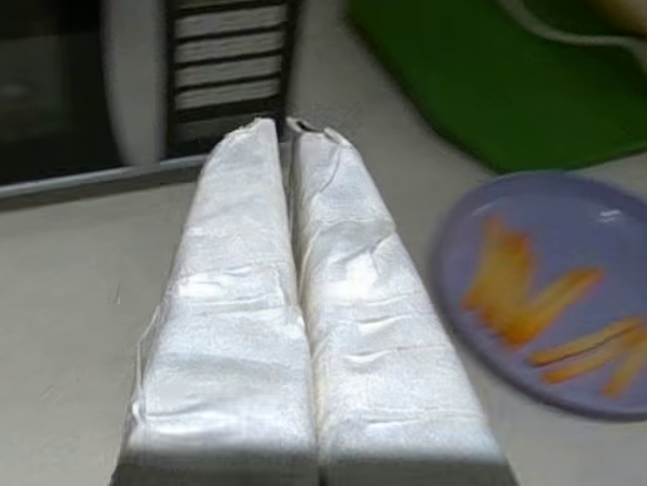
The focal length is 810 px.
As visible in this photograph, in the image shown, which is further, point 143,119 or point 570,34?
point 570,34

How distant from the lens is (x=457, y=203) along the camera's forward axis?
1.967 feet

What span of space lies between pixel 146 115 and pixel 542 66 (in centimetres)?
39.0

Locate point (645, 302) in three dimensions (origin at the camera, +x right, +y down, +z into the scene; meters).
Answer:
(0.212, 0.039, 0.583)

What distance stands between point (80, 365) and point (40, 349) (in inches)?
1.11

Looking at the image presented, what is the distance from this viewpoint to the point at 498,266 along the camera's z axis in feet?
1.912

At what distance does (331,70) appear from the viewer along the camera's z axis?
0.720 metres

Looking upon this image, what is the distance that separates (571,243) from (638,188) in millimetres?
79

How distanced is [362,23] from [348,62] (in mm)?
54

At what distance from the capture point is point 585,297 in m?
0.582

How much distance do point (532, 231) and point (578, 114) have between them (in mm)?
163

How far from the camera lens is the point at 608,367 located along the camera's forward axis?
549mm

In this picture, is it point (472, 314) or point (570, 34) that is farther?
point (570, 34)

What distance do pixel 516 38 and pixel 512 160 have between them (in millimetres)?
159

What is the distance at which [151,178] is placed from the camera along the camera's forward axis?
587 mm

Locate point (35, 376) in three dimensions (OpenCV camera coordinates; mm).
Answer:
(-179, 83, 486)

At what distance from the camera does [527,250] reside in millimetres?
596

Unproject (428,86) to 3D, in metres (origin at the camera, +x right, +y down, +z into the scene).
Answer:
(0.086, -0.134, 0.704)

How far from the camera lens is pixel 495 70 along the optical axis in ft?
2.424

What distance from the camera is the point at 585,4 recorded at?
0.807m
